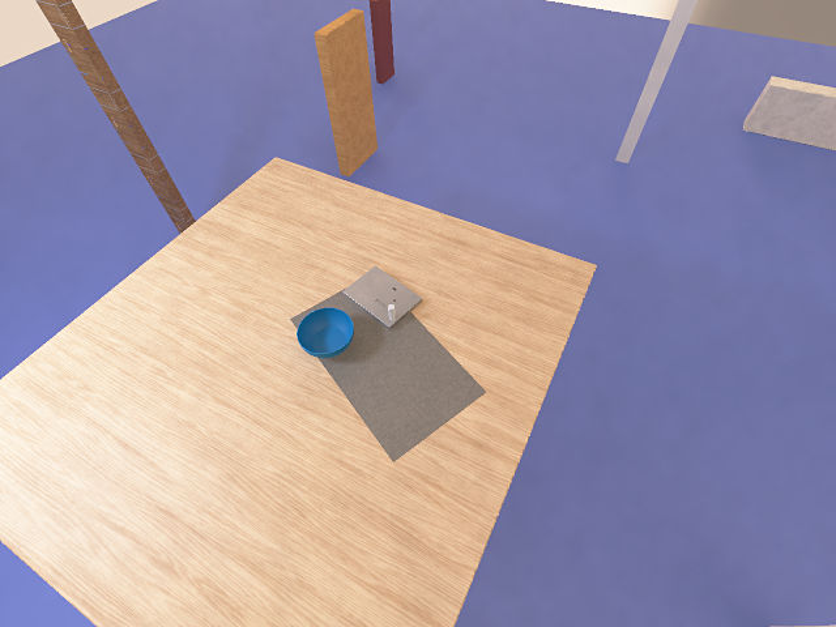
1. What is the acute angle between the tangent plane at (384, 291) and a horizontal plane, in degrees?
0
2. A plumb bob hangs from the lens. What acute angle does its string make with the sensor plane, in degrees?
53
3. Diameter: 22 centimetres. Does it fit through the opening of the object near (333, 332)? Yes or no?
No
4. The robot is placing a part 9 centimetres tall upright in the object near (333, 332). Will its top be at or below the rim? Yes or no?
No
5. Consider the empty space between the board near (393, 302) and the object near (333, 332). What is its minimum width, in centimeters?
6
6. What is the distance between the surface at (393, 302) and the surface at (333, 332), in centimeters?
16
